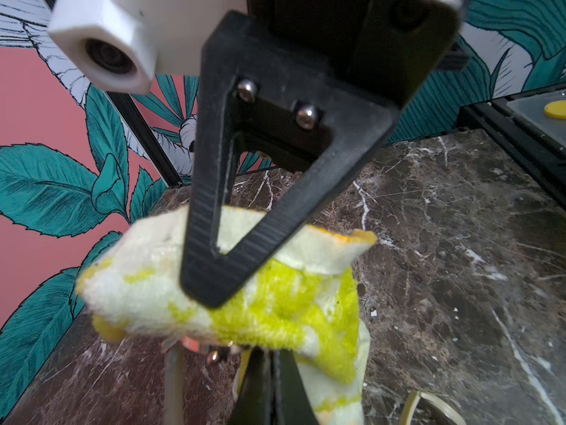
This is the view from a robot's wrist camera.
Question: From the camera, how far is the cloth at <269, 313>?
Answer: 7.2 cm

Question: Calculate the distance from the cloth at <269, 313> to the spot at <82, 152>.
Answer: 59.3 cm

Question: Could you estimate how far the spot at <82, 152> is from the camera?
Answer: 47.2 cm

Question: Is the spot at <132, 74> at a shallower depth than the spot at <42, 179>?
Answer: yes

Question: What is the range offset of the spot at <397, 344> behind the spot at <171, 323>?
Answer: 18.4 cm

Question: How far is the spot at <177, 306> from me, looking through this camera?
Answer: 6.6 cm

Question: How far is the spot at <132, 74> located from the spot at <397, 344>?
Answer: 29.6 cm

